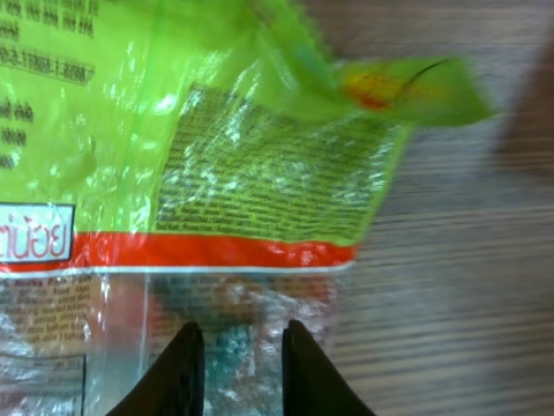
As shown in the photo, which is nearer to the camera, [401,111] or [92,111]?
[92,111]

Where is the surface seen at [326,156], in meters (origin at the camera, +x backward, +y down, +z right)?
(-0.116, -0.016, 0.015)

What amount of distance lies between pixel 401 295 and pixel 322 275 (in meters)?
0.035

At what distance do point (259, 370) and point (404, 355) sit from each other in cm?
6.1

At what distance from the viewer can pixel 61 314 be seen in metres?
0.109

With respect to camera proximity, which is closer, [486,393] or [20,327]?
[20,327]

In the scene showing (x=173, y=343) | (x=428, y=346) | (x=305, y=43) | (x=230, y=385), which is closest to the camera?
(x=173, y=343)

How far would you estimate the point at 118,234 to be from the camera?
10.6 centimetres

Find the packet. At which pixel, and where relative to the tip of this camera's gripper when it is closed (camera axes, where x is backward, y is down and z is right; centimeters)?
(221, 150), offset (-1.2, -5.0, -0.7)

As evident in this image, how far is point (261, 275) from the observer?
12.2 cm

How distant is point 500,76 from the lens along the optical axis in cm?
12.6

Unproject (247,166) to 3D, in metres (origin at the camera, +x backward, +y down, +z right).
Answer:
(-0.110, -0.012, -0.009)

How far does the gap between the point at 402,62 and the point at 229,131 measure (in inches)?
2.21

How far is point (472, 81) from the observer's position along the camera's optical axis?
0.123 metres

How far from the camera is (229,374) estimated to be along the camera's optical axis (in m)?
0.128

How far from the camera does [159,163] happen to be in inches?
4.08

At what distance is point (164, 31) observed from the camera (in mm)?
95

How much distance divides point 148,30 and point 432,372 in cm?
16.5
